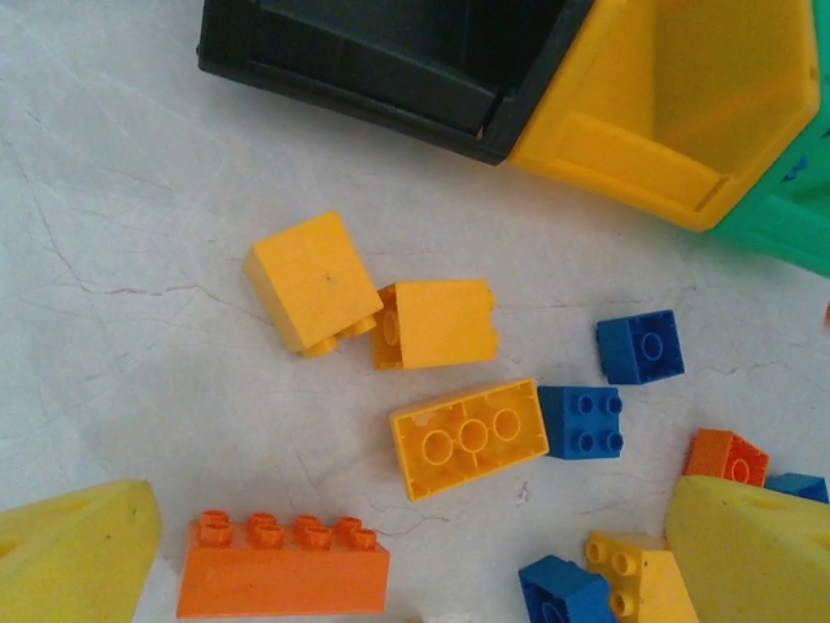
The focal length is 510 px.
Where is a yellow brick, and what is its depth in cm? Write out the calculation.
Position in the image: (433, 323)
Edges: (431, 281), (436, 365)
Apparent span = √((436 - 431)² + (365 - 281)²) = 84 px
Real span ≈ 3.1 cm
Depth = focal length · real span / apparent span = 510 · 3.1 / 84 = 18.8 cm
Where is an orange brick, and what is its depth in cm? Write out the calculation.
Position in the image: (261, 567)
Edges: (186, 563), (388, 563)
Apparent span = 388 - 186 = 202 px
Real span ≈ 6.3 cm
Depth = focal length · real span / apparent span = 510 · 6.3 / 202 = 15.9 cm
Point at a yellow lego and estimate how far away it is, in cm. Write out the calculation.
Position in the image: (306, 273)
Edges: (286, 230), (338, 337)
Apparent span = √((338 - 286)² + (337 - 230)²) = 119 px
Real span ≈ 4.0 cm
Depth = focal length · real span / apparent span = 510 · 4.0 / 119 = 17.1 cm
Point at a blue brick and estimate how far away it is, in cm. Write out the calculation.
Position in the image: (641, 353)
Edges: (601, 356), (679, 342)
Apparent span = √((679 - 601)² + (356 - 342)²) = 79 px
Real span ≈ 3.7 cm
Depth = focal length · real span / apparent span = 510 · 3.7 / 79 = 23.9 cm
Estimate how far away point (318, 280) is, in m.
0.171
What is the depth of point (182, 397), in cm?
17.9
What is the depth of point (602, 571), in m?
0.228
